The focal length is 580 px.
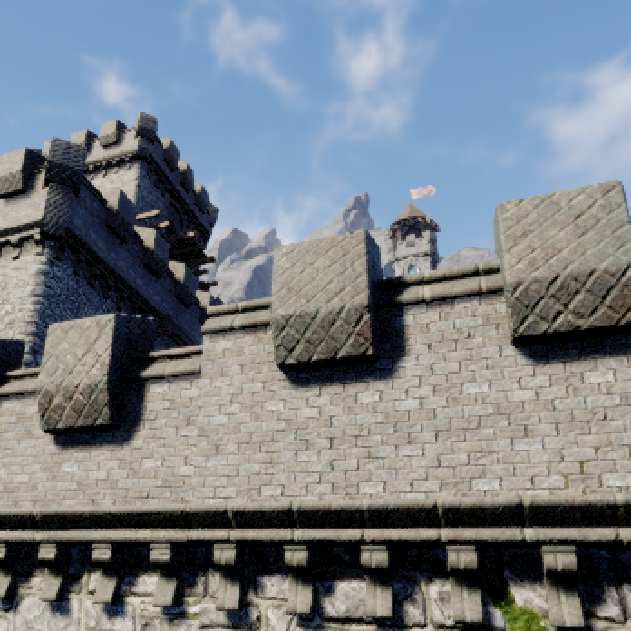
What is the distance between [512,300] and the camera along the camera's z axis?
7.39 m

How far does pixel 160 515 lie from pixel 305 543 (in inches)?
84.7

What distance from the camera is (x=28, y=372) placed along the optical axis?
966 cm

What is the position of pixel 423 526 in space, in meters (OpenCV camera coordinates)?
(1.28, 2.56, 6.92)

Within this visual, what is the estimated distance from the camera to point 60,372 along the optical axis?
876cm

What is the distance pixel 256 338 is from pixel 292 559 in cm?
322

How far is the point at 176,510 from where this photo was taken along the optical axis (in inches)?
301

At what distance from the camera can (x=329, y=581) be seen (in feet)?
23.7

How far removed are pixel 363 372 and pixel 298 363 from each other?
0.89m

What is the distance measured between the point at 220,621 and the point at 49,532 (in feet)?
10.1

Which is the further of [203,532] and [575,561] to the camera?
[203,532]

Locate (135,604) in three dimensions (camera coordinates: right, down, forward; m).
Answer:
(-2.61, 4.21, 7.71)

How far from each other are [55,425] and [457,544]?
6.13 meters

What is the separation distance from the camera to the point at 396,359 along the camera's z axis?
7.89m

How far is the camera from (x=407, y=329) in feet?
26.5

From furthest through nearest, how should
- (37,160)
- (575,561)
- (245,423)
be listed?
1. (37,160)
2. (245,423)
3. (575,561)

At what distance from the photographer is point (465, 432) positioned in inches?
284

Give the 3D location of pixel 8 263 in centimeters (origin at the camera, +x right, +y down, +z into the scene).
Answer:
(-1165, -193, 2105)

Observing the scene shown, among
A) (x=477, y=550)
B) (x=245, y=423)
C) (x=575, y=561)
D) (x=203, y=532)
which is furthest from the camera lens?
(x=245, y=423)

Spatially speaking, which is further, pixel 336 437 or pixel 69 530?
pixel 69 530

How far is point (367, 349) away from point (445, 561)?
2803mm

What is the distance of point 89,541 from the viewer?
7925mm
